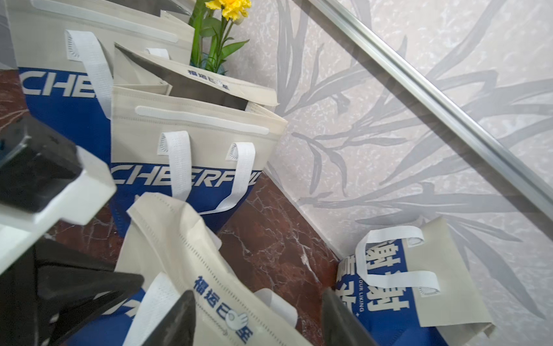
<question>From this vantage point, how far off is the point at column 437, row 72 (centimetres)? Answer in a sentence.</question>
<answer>Relative to the camera, the point at column 437, row 72 sits at a depth of 43.9 centimetres.</answer>
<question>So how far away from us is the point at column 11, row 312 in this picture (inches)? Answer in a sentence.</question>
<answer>From where the picture was taken, the point at column 11, row 312 is about 3.8 inches away.</answer>
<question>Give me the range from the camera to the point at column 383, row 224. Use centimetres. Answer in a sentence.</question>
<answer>From where the picture was taken, the point at column 383, row 224 is about 57.5 centimetres away.</answer>
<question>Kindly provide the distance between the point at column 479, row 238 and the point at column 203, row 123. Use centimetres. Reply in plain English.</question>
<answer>Straight-line distance, the point at column 479, row 238 to the point at column 203, row 123: 58.3 centimetres.</answer>
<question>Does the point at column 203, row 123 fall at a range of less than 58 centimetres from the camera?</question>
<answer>Yep</answer>
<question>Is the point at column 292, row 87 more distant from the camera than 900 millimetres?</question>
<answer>Nope</answer>
